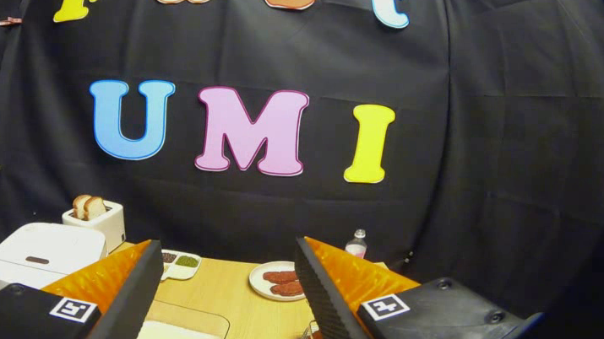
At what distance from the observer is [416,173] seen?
104.0cm

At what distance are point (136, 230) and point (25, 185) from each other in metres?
0.511

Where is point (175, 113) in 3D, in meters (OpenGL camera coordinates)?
(-0.420, 0.208, -0.813)

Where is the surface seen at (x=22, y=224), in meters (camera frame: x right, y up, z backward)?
(-1.112, -0.359, -0.658)

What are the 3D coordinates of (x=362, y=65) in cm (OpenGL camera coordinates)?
(24.4, 41.5, -91.7)

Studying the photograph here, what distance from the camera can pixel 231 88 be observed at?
0.835 meters

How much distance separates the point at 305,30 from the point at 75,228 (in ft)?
3.331

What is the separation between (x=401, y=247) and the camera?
110.6cm

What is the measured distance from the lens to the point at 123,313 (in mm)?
70

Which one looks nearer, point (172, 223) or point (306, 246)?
point (306, 246)

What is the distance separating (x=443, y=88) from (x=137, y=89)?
1.211 metres

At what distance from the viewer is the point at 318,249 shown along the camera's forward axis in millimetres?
139

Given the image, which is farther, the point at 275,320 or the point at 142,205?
the point at 142,205

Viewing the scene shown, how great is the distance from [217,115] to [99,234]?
0.565m

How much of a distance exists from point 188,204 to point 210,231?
14.1cm

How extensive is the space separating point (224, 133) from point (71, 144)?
57.1 centimetres

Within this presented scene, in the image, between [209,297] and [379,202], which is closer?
[209,297]

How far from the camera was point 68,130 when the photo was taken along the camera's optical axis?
67.5 centimetres

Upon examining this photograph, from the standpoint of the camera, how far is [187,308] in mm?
567

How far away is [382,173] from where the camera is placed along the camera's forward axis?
3.307ft

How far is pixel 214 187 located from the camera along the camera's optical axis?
2.932 ft
